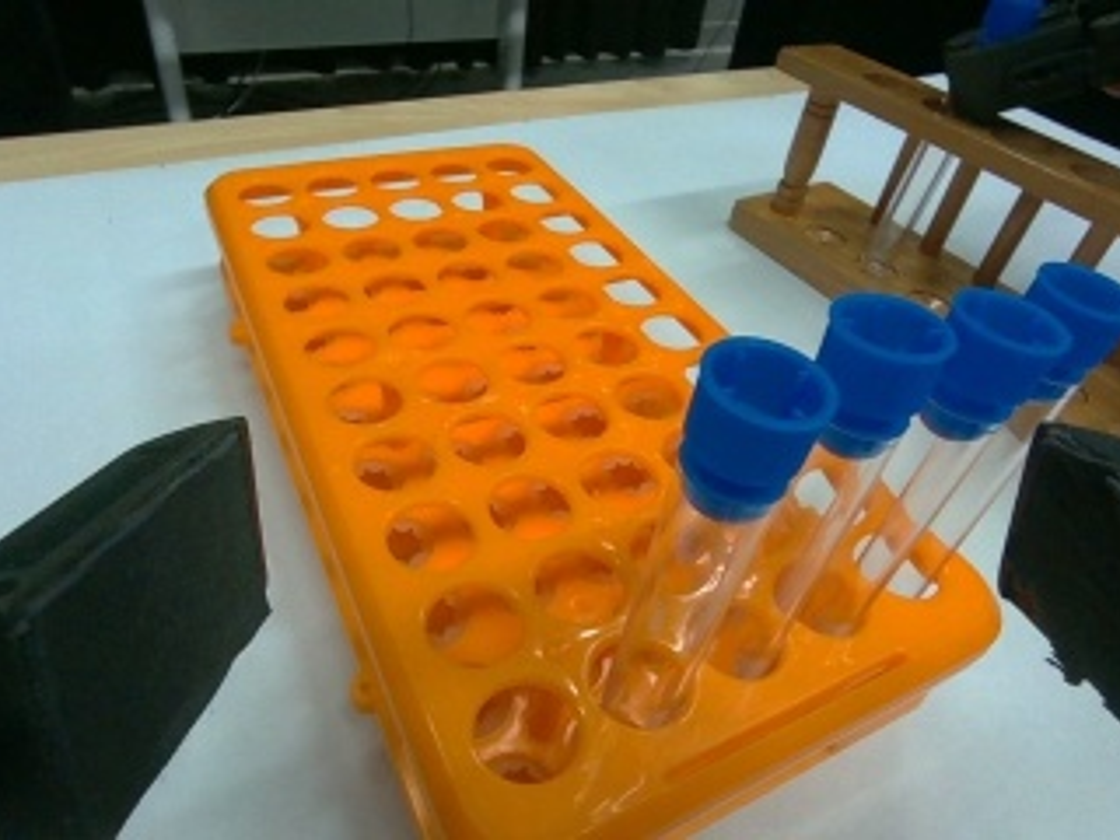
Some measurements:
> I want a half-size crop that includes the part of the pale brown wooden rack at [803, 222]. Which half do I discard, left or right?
left
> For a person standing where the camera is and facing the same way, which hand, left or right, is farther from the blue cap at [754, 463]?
left
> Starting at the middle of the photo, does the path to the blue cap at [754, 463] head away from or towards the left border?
away from
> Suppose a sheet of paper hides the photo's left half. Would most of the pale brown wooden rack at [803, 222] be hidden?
no
